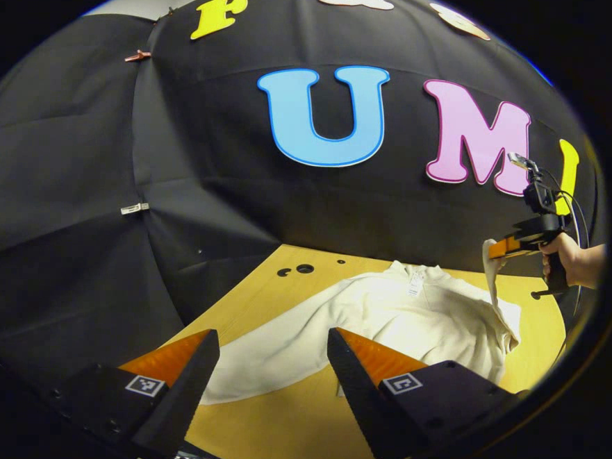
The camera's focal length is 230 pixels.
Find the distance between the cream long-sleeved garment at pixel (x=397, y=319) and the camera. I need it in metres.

0.419 m

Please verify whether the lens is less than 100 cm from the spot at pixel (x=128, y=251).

Yep

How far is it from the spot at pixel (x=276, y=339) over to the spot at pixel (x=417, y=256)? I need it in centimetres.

51.1 cm

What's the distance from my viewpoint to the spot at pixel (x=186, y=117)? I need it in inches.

22.6 in

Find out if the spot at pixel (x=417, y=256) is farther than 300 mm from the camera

Yep

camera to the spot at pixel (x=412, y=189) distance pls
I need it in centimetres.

53.0 cm

